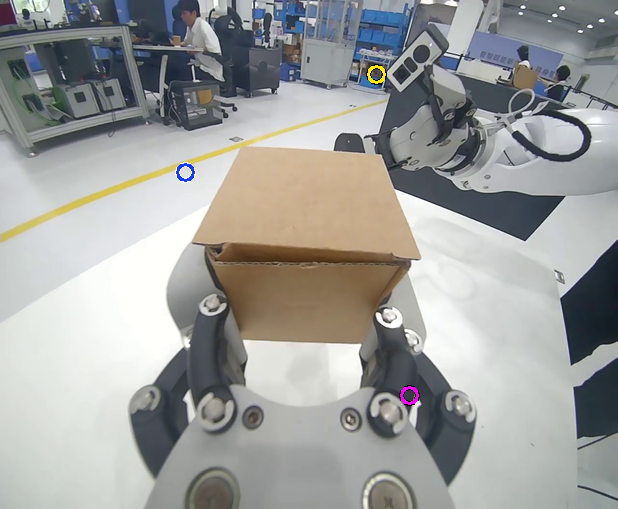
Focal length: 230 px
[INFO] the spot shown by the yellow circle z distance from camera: 5.9 m
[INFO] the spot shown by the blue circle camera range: 1.8 m
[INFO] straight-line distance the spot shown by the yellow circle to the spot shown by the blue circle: 6.6 m
